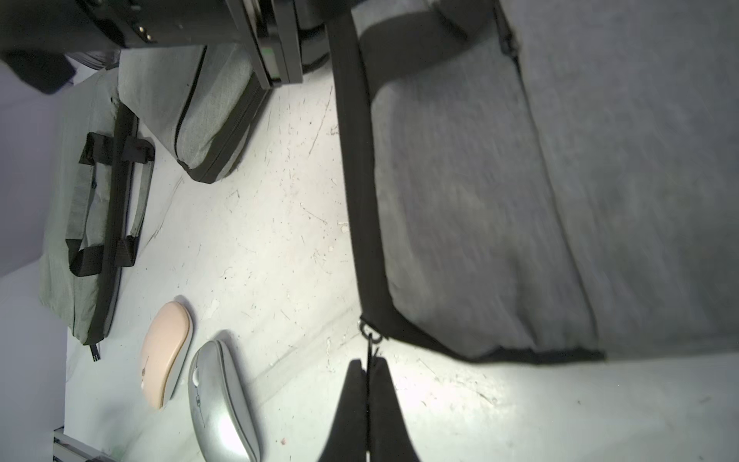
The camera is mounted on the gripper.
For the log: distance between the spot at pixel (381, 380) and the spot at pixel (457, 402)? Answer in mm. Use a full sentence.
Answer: The spot at pixel (381, 380) and the spot at pixel (457, 402) are 95 mm apart.
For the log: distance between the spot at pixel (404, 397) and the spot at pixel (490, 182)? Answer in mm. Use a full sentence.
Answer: The spot at pixel (404, 397) and the spot at pixel (490, 182) are 133 mm apart.
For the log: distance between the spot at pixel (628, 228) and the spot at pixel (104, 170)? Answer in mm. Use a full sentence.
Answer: The spot at pixel (628, 228) and the spot at pixel (104, 170) are 545 mm apart.
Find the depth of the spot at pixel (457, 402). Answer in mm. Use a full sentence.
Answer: The camera is separated from the spot at pixel (457, 402) by 147 mm.
